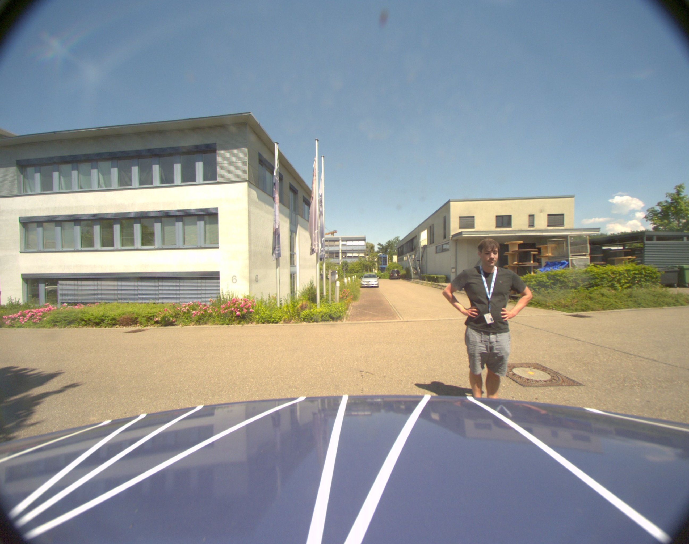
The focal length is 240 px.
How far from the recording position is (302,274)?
20.4m

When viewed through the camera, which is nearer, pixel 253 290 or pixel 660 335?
pixel 660 335

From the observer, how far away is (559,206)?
25333 millimetres

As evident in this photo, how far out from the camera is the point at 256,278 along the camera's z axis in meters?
12.7

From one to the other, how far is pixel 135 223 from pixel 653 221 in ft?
127

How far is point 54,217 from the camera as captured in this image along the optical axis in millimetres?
13419

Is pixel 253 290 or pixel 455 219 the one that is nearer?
pixel 253 290

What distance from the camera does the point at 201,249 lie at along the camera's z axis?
12415mm

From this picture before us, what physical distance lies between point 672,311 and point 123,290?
23543 mm

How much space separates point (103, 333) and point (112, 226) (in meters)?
7.82

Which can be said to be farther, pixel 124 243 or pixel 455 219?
pixel 455 219

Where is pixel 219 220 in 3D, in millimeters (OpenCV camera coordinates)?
(-6291, -2713, 12018)

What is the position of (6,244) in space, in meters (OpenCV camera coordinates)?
(-19.50, -1.71, 13.91)

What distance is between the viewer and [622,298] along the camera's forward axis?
883cm

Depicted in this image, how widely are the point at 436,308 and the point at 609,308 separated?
5510mm

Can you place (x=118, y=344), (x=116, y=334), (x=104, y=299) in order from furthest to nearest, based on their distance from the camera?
(x=104, y=299), (x=116, y=334), (x=118, y=344)

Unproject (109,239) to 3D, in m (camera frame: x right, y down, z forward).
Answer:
(-14.29, -2.15, 14.65)

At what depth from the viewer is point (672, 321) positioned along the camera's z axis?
687 centimetres

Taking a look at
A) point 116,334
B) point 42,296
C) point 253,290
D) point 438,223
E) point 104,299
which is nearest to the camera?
point 116,334

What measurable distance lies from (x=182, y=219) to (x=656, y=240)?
104 feet

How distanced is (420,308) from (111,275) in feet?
53.0

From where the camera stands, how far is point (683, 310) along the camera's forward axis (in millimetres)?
8247

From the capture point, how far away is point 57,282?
1631 cm
